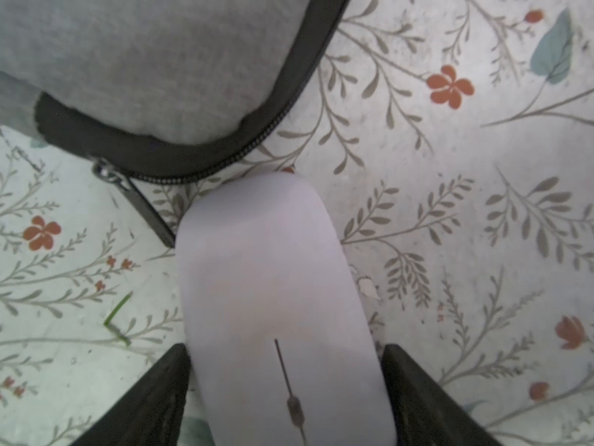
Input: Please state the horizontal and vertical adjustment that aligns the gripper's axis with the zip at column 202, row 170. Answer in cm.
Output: left 2.6cm, up 6.6cm
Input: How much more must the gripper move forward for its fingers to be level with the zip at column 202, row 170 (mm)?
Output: 12mm
